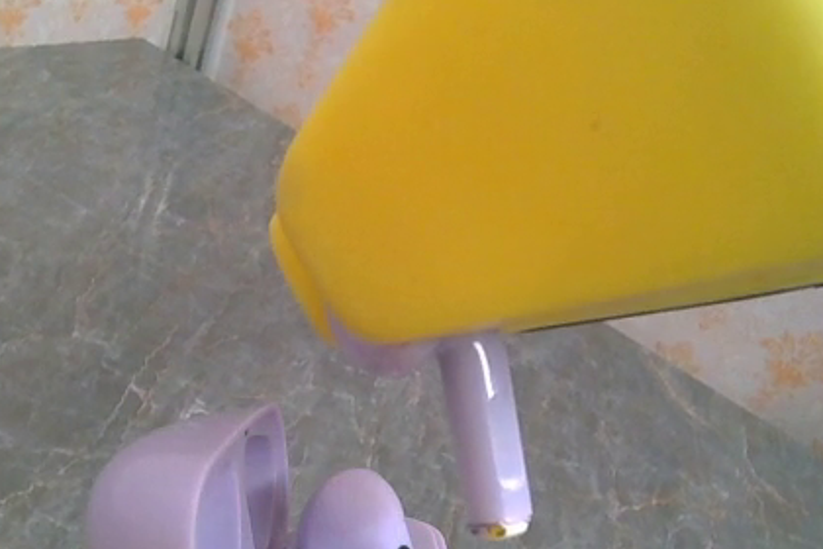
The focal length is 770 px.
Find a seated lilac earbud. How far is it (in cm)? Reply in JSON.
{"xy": [353, 522], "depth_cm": 8.6}
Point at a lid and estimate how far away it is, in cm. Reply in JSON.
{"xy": [187, 506], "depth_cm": 6.6}
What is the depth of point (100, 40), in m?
0.695
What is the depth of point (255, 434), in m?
0.092
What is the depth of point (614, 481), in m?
0.454
